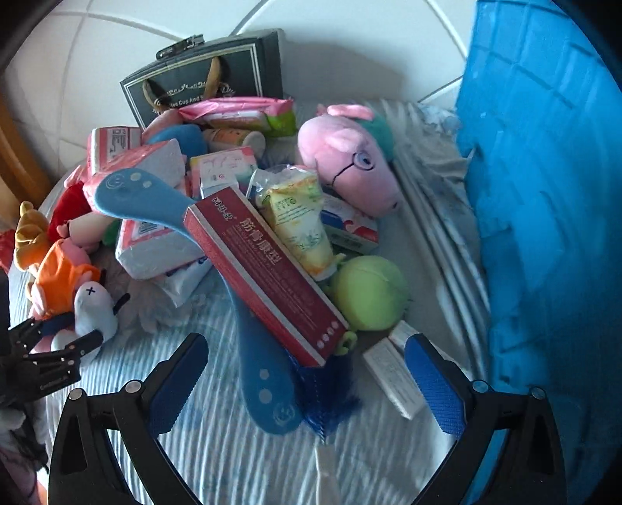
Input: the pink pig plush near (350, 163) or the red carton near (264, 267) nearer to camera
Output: The red carton is the nearer one.
